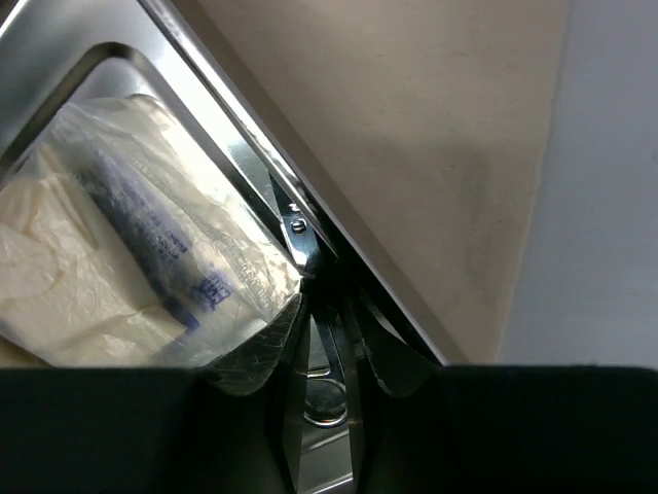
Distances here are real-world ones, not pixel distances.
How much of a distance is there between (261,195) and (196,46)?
0.047 metres

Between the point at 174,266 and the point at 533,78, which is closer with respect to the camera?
the point at 533,78

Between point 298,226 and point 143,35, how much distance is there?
0.238 feet

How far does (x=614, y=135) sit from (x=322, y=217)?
0.291 feet

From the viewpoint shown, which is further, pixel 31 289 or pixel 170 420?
pixel 31 289

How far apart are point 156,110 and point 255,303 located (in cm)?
7.0

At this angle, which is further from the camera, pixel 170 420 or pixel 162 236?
pixel 162 236

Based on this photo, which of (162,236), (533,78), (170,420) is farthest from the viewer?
(162,236)

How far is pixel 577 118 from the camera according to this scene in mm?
116

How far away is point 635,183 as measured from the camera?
0.394ft

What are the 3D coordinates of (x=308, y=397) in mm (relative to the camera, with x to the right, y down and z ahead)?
(-7, 56, 150)

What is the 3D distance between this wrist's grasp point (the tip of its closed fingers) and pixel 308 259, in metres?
0.022

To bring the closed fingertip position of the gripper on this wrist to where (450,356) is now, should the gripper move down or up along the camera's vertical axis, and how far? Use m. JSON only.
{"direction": "down", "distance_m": 0.023}

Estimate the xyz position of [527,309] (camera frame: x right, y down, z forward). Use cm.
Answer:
(7.1, 2.2, 14.1)

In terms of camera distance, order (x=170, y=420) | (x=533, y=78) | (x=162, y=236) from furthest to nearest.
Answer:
(x=162, y=236)
(x=533, y=78)
(x=170, y=420)

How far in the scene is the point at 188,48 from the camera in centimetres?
11.8

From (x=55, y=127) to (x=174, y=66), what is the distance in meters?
0.045

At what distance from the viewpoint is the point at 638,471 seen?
0.029m

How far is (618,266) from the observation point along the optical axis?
0.131 metres

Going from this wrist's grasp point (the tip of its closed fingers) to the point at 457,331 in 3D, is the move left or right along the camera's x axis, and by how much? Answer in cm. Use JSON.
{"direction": "right", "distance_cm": 5.1}

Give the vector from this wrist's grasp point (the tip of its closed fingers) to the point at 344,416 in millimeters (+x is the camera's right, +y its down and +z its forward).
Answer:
(10, 46, 3)

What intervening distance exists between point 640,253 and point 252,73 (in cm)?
13.5

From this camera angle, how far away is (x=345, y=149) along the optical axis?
0.129 meters

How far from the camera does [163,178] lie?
131 millimetres

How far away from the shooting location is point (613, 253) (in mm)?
129

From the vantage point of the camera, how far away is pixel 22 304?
0.466ft

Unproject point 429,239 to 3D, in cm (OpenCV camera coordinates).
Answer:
(3.5, -0.2, 13.7)
